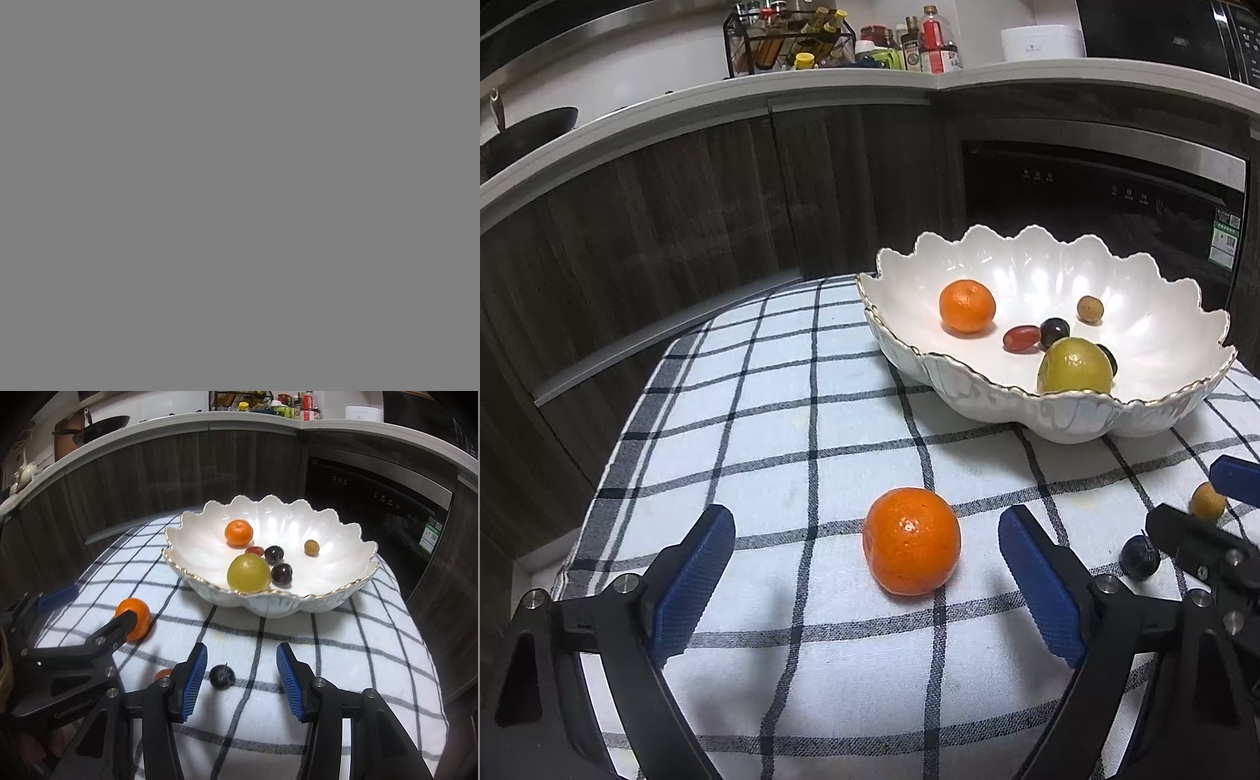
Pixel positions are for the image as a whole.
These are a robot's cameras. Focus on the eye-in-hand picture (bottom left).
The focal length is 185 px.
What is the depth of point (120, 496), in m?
0.508
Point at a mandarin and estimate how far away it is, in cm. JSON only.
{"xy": [239, 532], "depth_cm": 27.6}
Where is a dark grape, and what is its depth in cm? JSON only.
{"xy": [221, 676], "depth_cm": 14.0}
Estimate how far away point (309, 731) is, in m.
0.111
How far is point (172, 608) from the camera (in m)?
0.211
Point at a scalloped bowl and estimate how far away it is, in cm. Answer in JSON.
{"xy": [352, 543], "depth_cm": 23.3}
